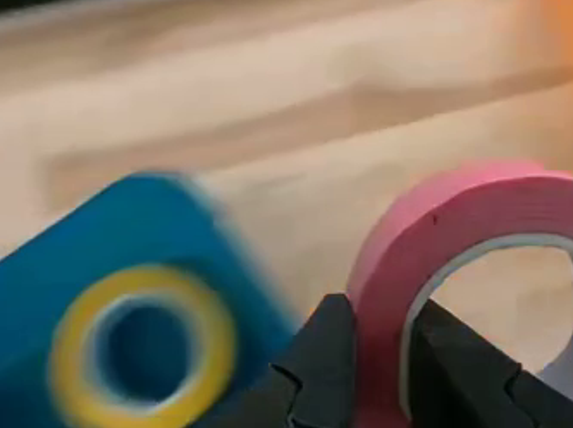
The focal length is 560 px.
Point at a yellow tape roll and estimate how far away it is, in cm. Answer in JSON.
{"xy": [100, 413], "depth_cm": 19.1}
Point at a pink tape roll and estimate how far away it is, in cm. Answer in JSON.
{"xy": [489, 207], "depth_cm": 8.9}
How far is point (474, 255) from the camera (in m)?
0.091
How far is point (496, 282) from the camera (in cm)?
24.0
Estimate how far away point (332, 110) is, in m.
0.252
